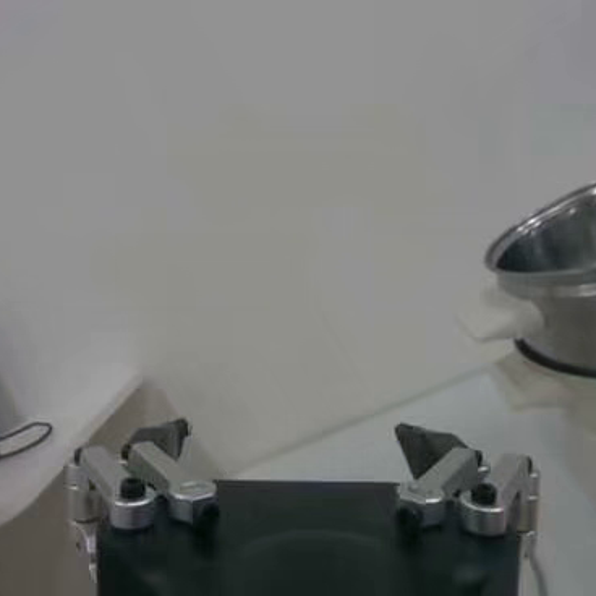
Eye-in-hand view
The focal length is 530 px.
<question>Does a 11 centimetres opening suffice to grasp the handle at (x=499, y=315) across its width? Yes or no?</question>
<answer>Yes.</answer>
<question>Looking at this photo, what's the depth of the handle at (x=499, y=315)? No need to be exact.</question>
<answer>15 inches.</answer>
